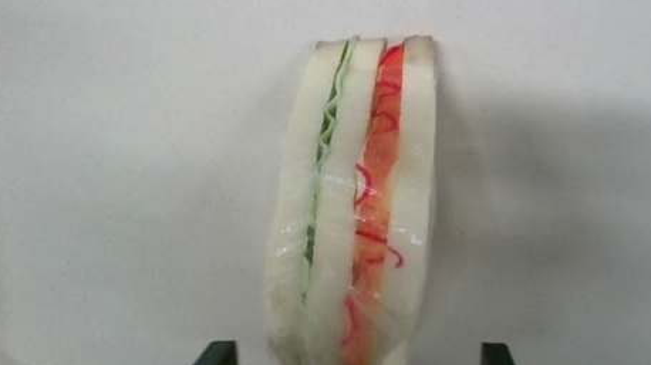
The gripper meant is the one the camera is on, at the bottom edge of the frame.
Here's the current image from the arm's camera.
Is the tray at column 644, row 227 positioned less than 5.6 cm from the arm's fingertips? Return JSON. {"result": false}
